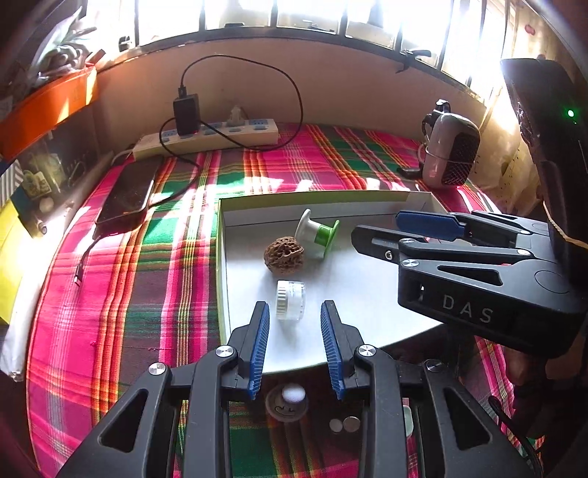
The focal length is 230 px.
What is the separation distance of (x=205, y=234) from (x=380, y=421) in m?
0.205

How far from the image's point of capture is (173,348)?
0.446 feet

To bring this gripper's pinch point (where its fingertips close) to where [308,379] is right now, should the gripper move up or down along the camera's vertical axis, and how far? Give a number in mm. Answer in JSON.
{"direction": "down", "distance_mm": 51}

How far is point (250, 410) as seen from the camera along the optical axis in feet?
0.380

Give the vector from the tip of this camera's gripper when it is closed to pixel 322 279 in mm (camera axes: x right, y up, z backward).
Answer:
(23, 10, -54)

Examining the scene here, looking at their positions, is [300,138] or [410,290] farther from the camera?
[300,138]

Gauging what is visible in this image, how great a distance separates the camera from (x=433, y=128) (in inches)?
10.88

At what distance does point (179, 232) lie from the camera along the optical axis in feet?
0.676

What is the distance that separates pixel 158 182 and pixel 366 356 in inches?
12.32

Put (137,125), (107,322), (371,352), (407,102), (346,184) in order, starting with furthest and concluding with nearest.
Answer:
(407,102)
(137,125)
(346,184)
(107,322)
(371,352)

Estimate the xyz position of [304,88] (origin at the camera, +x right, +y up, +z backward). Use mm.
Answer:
(21, 332, -381)

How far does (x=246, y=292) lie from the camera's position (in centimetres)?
17.0

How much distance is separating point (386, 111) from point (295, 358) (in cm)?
54.6

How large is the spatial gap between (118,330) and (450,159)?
0.445 m

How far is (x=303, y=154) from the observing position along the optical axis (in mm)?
332

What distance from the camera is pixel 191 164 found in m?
0.298

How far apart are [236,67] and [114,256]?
0.391m

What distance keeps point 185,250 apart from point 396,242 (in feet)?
0.568

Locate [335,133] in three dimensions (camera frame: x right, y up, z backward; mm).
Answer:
(85, 238, -417)

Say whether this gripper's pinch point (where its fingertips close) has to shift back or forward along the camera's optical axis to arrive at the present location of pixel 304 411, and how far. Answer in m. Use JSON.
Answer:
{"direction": "back", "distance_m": 0.022}

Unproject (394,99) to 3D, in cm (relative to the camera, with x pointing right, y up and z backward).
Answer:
(23.7, 35.5, -41.0)

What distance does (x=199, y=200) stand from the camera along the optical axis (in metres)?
0.239

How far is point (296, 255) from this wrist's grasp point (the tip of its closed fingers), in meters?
0.051

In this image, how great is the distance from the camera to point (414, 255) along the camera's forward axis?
0.094 meters

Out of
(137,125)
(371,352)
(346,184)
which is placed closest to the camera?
(371,352)

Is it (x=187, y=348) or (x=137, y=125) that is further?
(x=137, y=125)

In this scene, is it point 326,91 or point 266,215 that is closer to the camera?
point 266,215
